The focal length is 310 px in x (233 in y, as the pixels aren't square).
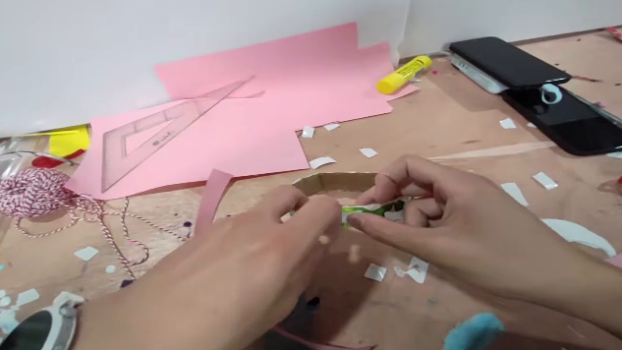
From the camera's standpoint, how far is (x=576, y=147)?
395 millimetres

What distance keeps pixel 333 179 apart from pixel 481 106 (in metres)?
0.28

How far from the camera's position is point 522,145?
39.9 centimetres

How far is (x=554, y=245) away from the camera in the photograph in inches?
7.13

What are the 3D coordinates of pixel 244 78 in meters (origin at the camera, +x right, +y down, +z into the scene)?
(-0.100, -0.191, 0.430)

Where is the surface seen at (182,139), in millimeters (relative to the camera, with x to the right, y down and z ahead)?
(-174, -63, 387)

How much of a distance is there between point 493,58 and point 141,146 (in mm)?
514

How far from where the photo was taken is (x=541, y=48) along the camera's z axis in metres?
0.54

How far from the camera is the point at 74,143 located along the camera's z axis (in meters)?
0.41

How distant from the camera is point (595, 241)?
319mm

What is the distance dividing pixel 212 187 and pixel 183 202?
0.05m

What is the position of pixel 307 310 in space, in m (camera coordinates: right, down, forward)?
(-0.006, 0.147, 0.276)

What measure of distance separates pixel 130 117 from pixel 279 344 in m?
0.41

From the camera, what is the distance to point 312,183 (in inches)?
12.52

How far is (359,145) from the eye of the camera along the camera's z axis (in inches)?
15.76

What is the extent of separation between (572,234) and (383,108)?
0.27m

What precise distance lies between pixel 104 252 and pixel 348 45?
18.66 inches

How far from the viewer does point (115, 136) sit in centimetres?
40.4
